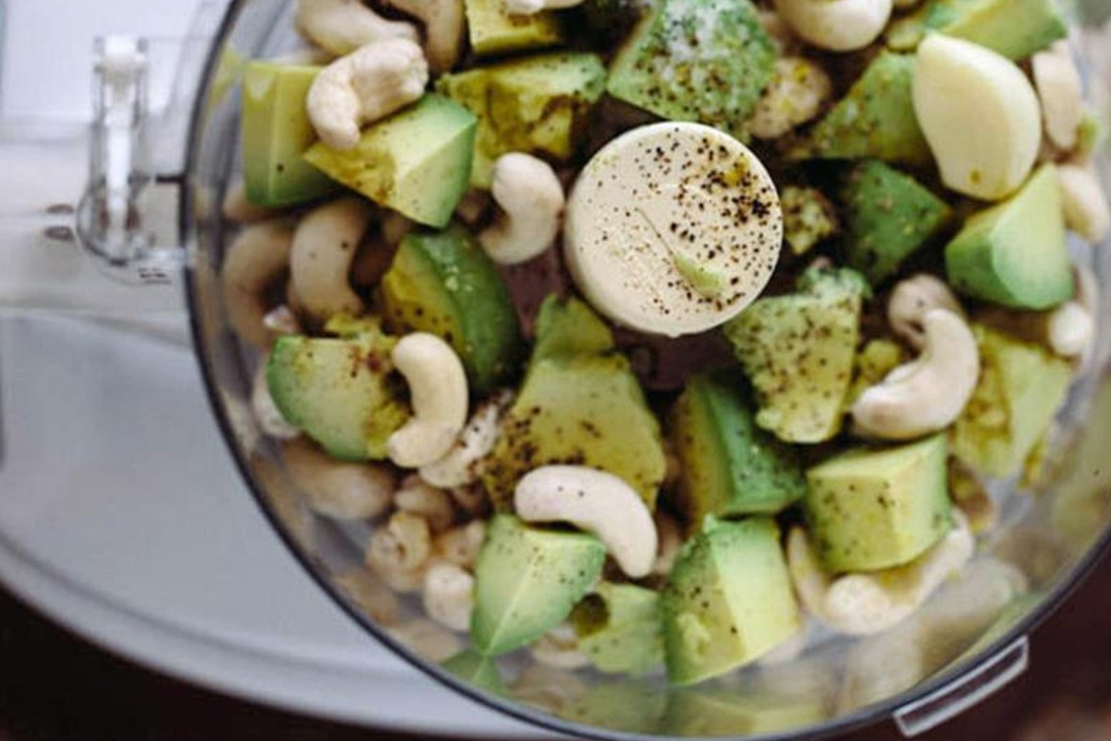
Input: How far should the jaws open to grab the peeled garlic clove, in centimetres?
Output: 2.1 cm
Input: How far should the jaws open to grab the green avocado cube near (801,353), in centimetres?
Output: 2.4 cm
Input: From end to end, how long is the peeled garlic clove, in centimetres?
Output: 3.1 cm
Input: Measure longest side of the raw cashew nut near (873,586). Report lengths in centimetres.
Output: 3.1 cm
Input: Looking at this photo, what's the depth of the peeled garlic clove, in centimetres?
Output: 47.1 cm
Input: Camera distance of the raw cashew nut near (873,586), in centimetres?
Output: 48.7 cm
